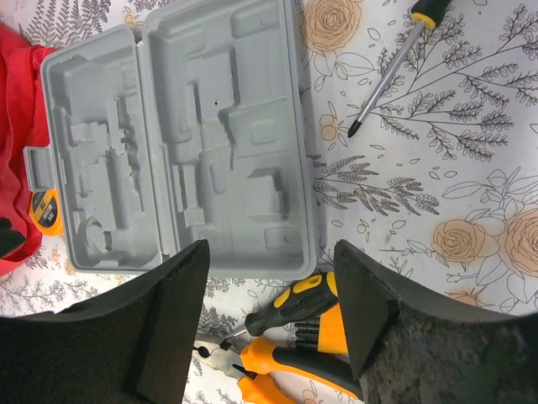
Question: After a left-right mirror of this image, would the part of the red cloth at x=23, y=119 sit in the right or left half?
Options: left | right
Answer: right

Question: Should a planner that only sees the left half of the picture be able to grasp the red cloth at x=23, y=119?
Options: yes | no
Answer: yes

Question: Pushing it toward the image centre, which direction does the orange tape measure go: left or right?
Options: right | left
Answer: right

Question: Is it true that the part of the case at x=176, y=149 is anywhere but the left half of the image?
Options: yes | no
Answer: no

